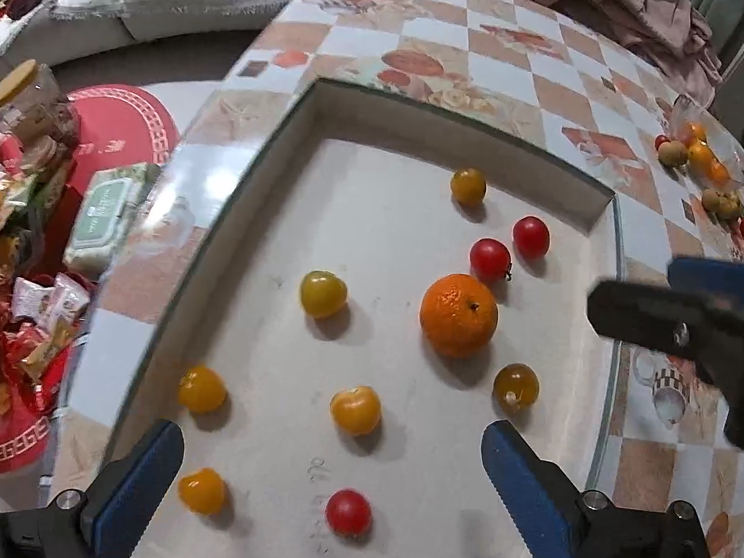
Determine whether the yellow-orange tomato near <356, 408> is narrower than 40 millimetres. yep
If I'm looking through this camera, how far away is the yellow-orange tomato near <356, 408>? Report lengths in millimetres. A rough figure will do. 147 millimetres
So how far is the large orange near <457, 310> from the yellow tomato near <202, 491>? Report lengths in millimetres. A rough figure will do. 134 millimetres
